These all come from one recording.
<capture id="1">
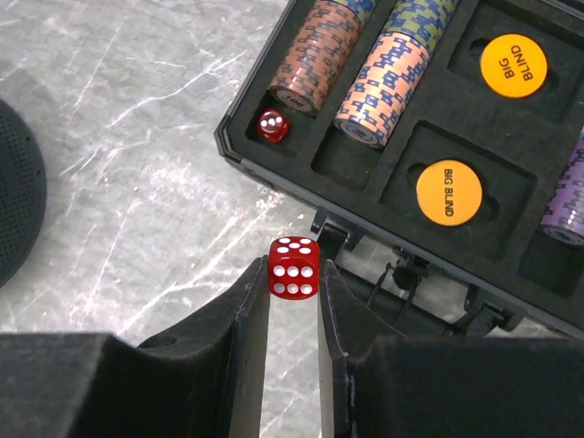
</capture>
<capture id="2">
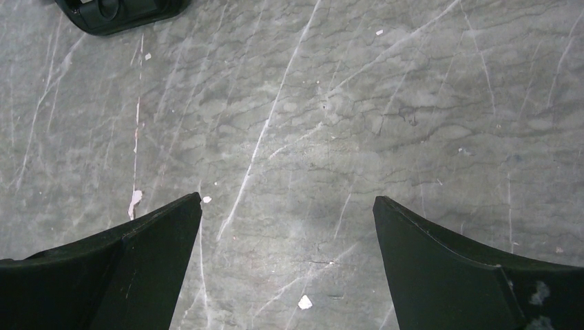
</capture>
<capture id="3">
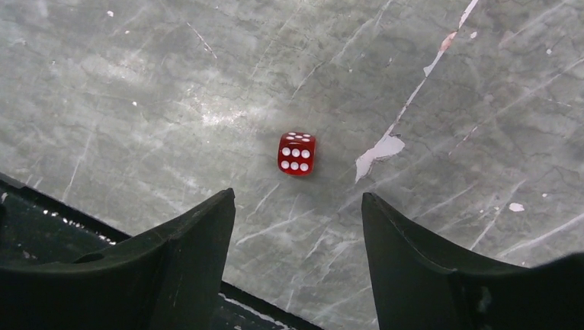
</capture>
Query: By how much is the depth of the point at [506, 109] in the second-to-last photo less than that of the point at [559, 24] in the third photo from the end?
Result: 0.114 m
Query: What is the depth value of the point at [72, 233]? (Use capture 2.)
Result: 0.306 m
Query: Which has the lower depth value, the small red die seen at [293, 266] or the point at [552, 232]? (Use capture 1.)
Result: the small red die seen at [293, 266]
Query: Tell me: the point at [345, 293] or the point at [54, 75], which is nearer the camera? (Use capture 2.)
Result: the point at [345, 293]
